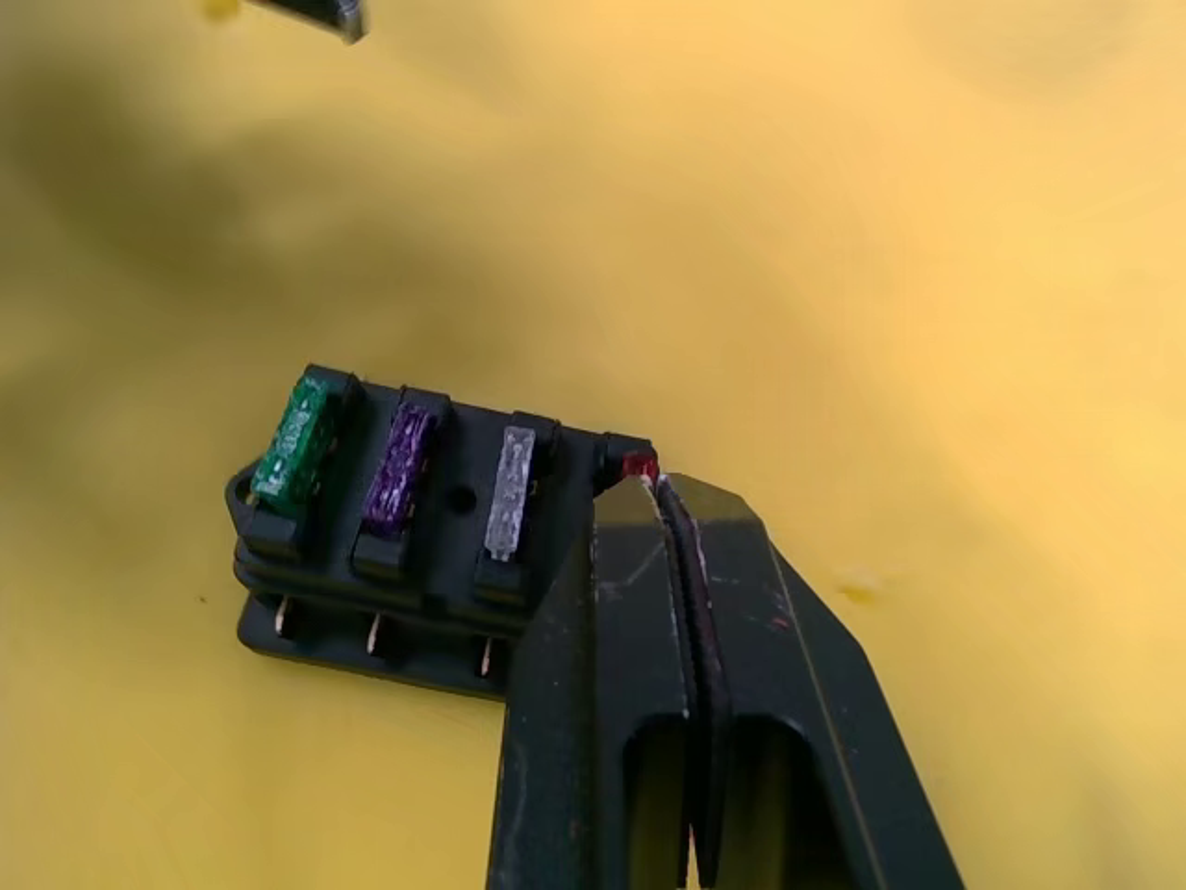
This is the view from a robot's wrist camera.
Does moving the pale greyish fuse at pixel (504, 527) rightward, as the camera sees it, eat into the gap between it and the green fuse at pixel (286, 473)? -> no
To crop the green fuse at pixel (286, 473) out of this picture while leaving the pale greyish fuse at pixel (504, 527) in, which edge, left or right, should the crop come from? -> left
